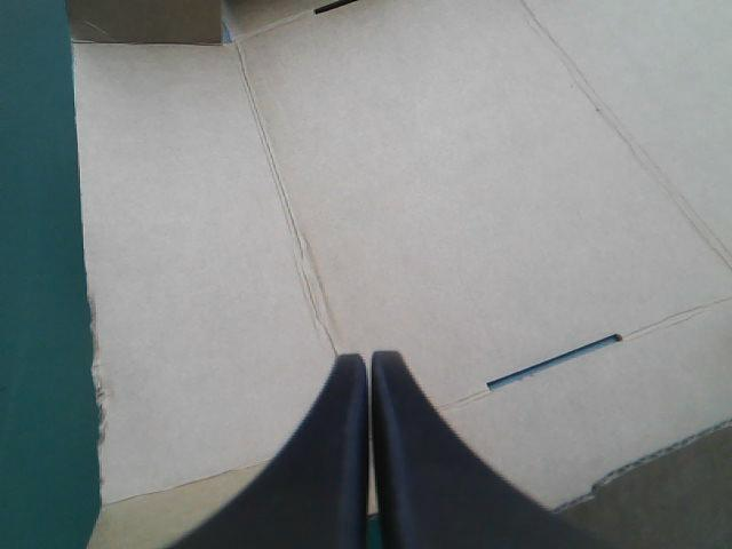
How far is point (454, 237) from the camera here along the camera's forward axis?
26.5 centimetres

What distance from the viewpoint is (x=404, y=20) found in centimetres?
33.8

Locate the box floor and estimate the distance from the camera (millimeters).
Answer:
(458, 205), 273 millimeters

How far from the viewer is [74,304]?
0.272 metres

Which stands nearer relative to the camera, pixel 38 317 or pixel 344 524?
pixel 344 524

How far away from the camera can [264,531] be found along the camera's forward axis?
0.061m

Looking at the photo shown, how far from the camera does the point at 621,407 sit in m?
0.220

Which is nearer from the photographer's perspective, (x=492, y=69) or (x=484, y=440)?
(x=484, y=440)

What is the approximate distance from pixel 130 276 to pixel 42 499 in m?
0.101

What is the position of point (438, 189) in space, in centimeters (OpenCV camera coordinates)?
(3.8, -2.8, 27.8)

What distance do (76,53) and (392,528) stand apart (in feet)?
1.258

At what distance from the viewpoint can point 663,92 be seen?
0.948 ft

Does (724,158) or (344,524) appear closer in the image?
(344,524)

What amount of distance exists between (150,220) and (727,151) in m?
0.283

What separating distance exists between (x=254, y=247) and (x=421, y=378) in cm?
10.3

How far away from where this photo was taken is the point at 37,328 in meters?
0.268

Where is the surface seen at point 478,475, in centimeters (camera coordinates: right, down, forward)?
(1.5, 2.9, 7.3)

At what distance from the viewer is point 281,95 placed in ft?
1.054
